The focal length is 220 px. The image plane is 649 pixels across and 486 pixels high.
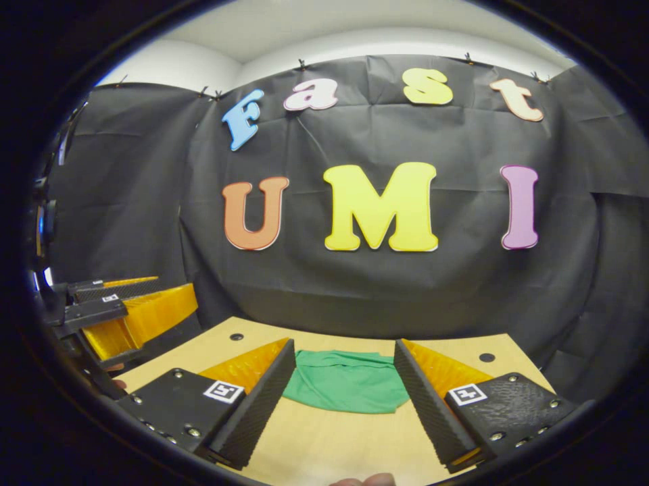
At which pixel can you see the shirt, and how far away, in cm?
(347, 388), 40.1 cm

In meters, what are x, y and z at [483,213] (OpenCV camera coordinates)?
(0.469, -0.105, 0.518)

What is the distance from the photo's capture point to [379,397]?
14.03 inches

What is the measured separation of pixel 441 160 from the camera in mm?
565

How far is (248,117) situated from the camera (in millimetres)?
803

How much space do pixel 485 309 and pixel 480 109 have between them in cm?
82.7

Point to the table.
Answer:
(339,445)

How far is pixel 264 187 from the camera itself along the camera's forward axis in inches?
29.98

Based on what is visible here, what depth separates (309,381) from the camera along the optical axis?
434mm

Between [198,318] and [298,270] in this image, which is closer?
[298,270]

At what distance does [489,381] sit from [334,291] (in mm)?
646

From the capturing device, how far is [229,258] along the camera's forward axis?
821mm

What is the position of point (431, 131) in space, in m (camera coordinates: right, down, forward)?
(0.345, -0.430, 0.573)

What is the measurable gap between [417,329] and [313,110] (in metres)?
0.99

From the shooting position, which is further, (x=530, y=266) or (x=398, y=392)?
(x=530, y=266)

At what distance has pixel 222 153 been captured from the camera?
84.0cm

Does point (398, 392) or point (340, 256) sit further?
point (340, 256)

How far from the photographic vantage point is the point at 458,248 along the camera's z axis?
0.55 metres

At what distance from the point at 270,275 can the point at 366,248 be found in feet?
1.19
